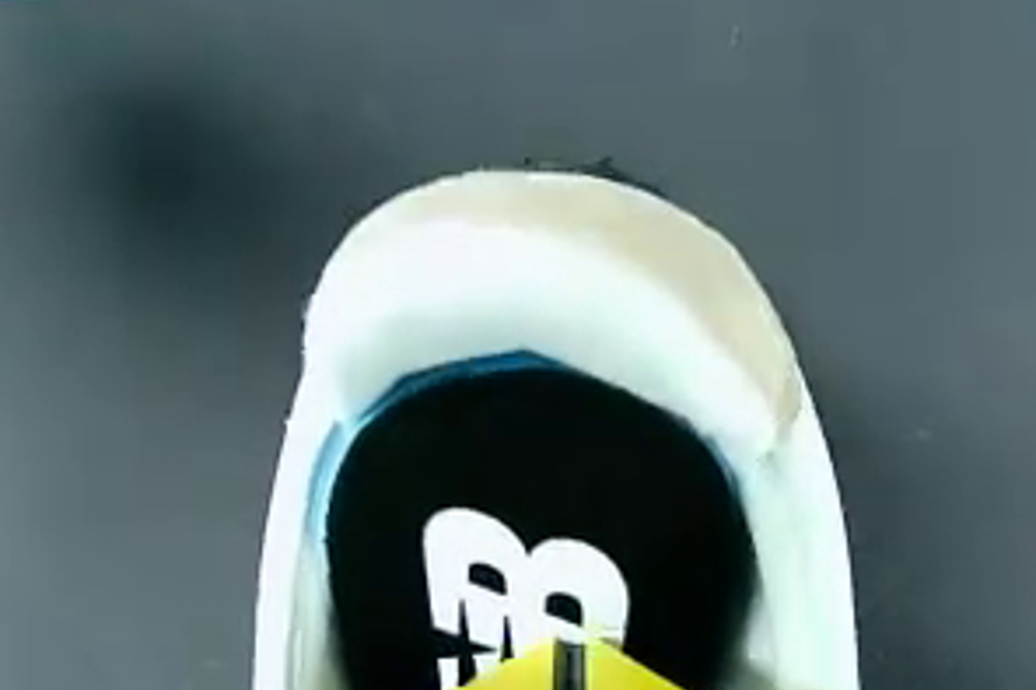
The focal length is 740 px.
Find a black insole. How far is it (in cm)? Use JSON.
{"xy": [544, 453], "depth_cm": 9.2}
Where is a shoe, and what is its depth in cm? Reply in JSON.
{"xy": [442, 527], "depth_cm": 9.8}
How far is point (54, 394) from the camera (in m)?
0.188
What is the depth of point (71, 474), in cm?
18.5
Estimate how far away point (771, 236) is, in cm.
17.8
